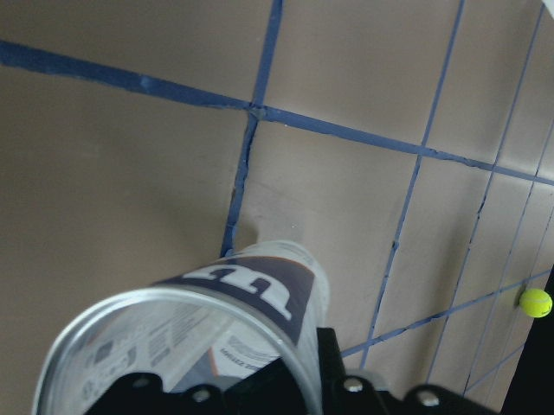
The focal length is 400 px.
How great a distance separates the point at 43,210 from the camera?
0.661 feet

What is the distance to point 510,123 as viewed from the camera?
0.598 meters

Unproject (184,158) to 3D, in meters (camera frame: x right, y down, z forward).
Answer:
(-0.058, -0.031, 0.247)

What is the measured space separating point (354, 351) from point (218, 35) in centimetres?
38.0

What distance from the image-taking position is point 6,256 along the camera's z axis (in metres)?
0.197

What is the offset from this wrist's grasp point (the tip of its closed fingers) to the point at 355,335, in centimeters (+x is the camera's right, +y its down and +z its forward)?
(7.5, 8.8, 30.3)

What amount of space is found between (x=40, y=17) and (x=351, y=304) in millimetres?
371

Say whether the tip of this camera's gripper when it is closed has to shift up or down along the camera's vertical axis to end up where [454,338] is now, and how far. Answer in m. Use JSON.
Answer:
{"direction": "down", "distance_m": 0.172}

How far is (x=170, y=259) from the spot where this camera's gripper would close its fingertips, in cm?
13.4

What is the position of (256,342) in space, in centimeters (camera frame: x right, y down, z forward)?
(-1.1, 6.6, 19.9)

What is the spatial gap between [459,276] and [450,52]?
363mm

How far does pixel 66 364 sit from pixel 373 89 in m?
0.310

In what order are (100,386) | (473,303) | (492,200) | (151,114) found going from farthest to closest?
(473,303) > (492,200) > (151,114) > (100,386)

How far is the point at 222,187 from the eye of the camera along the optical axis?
27.3cm

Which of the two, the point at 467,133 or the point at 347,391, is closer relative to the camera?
the point at 347,391

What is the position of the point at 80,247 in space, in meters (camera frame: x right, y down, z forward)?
(-0.109, 0.021, 0.220)

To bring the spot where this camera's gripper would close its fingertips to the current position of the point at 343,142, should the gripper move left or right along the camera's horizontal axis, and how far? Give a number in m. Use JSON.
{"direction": "right", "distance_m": 0.042}

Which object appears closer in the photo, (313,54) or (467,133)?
(313,54)

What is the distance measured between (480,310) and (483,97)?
0.450 m

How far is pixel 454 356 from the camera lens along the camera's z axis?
74.2 cm

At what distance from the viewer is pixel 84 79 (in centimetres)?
19.6

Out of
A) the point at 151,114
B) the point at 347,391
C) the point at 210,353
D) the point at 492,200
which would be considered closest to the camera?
the point at 347,391

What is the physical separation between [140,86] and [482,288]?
0.726 meters

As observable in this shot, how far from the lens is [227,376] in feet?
0.616

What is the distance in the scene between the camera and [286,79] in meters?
0.282

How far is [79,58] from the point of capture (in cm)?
19.2

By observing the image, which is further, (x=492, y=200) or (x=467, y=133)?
(x=492, y=200)
